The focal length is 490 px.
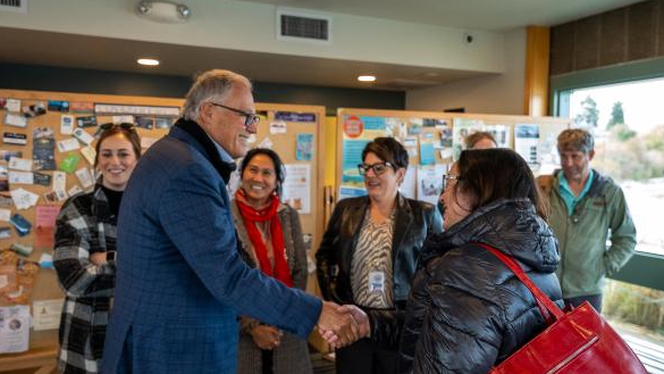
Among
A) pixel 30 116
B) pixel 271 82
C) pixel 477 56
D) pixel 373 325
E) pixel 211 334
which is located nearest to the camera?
pixel 211 334

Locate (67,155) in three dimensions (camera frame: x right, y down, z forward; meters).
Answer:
(-1.42, -0.17, 2.63)

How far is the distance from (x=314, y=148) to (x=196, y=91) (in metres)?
1.59

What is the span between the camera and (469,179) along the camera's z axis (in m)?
1.27

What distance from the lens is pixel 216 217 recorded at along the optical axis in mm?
1322

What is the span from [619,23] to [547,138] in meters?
0.99

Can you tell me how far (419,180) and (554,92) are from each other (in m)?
1.86

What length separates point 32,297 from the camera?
8.53 ft

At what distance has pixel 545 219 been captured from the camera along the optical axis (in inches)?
53.1

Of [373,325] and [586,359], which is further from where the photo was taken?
[373,325]

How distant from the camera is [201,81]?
1520mm

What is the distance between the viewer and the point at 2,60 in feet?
14.6

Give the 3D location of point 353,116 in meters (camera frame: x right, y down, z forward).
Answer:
(0.14, -0.45, 3.11)

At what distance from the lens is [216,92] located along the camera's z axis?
59.1 inches

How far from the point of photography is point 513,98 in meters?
4.53

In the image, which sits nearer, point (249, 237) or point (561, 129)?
point (249, 237)

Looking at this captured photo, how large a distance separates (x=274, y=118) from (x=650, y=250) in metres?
2.87

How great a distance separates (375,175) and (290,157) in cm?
87

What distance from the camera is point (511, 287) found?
1.07 metres

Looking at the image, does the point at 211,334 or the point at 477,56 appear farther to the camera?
the point at 477,56

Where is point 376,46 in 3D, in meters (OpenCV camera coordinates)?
(0.38, -1.20, 4.16)

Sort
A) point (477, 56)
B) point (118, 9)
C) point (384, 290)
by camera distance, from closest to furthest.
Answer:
point (384, 290)
point (118, 9)
point (477, 56)

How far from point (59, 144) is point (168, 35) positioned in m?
1.27
